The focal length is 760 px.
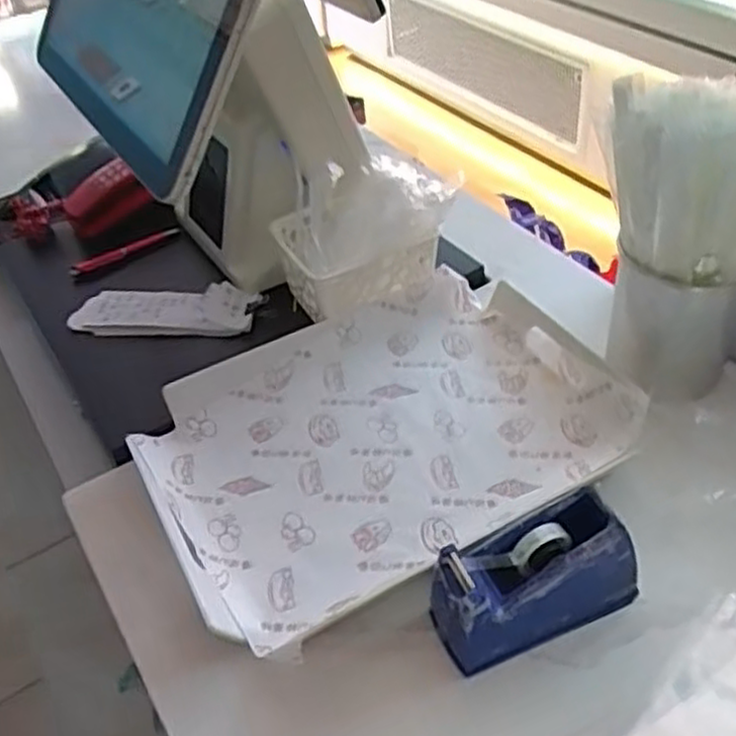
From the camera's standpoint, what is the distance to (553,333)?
709 millimetres

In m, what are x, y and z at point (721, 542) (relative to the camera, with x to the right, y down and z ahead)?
(0.255, 0.126, 0.550)

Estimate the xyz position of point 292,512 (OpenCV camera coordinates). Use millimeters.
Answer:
(-60, 115, 606)

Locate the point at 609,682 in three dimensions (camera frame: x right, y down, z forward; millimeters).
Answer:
(157, 206, 497)

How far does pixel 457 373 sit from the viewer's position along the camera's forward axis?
0.707 metres

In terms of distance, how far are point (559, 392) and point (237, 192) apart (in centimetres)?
39.4

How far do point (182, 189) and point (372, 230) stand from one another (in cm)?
19.4

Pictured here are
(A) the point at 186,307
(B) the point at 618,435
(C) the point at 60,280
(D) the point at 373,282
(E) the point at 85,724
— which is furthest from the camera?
(E) the point at 85,724

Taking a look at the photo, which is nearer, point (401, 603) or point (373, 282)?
point (401, 603)

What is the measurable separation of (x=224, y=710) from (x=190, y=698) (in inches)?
0.97

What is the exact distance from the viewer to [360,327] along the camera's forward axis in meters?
0.737

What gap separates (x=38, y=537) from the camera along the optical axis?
5.961ft

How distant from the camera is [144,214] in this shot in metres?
0.854

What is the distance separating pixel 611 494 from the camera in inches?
22.89

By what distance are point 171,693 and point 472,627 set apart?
205mm

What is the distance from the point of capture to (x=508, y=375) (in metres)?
0.697

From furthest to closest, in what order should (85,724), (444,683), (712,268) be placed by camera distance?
(85,724)
(712,268)
(444,683)

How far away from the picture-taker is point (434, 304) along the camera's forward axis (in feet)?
2.444

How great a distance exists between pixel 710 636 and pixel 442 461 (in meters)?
0.232

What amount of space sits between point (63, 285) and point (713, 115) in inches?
28.81

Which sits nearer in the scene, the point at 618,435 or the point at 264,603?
the point at 264,603

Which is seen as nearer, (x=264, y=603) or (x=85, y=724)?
(x=264, y=603)

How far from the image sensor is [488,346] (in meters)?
0.735
